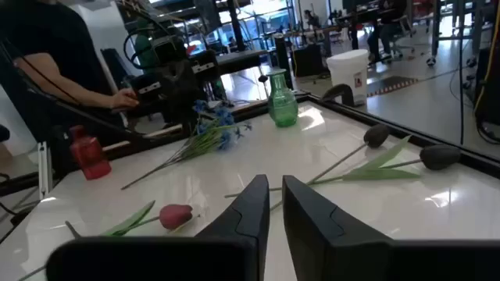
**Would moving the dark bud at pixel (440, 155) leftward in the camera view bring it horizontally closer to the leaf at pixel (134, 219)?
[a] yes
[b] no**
a

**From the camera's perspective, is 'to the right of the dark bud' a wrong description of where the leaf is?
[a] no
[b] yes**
b

